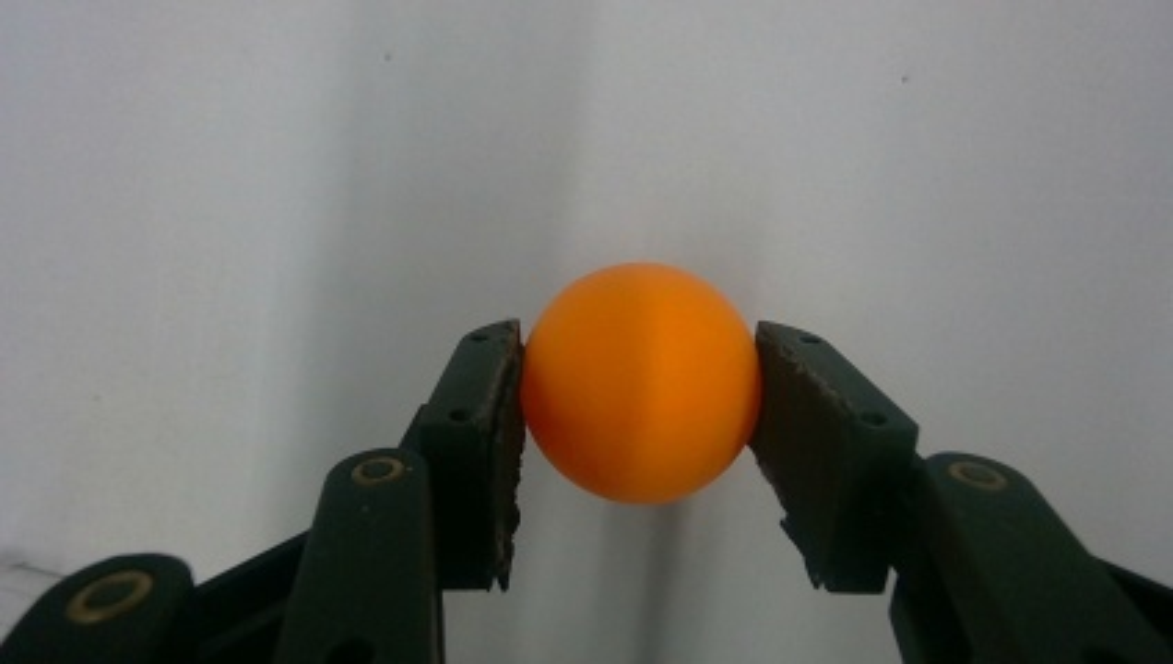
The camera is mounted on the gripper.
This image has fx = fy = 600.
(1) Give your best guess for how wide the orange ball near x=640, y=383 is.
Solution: Approximately 3.5 cm.
